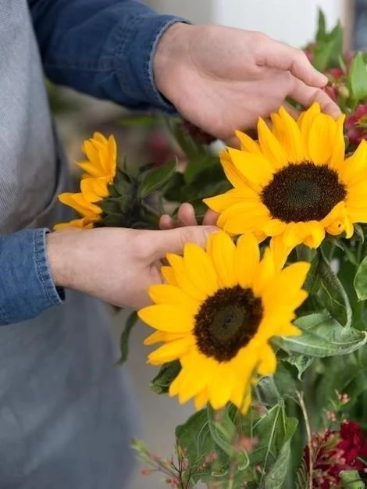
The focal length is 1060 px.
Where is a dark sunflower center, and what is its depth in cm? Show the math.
Location: (303, 192)
Opposite edges: (262, 201), (343, 185)
Span in pixels = sqrt((343 - 262)^2 + (201 - 185)^2) = 83 px
Physical span ≈ 7.0 cm
Depth = focal length * physical span / span in pixels = 1060 * 7.0 / 83 = 89.4 cm
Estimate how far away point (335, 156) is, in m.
0.90
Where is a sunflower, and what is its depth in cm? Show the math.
Location: (222, 317)
Opposite edges: (185, 401), (255, 239)
Span in pixels = sqrt((255 - 185)^2 + (401 - 239)^2) = 176 px
Physical span ≈ 13.9 cm
Depth = focal length * physical span / span in pixels = 1060 * 13.9 / 176 = 83.7 cm
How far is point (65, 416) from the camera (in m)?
1.27
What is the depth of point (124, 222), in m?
1.00
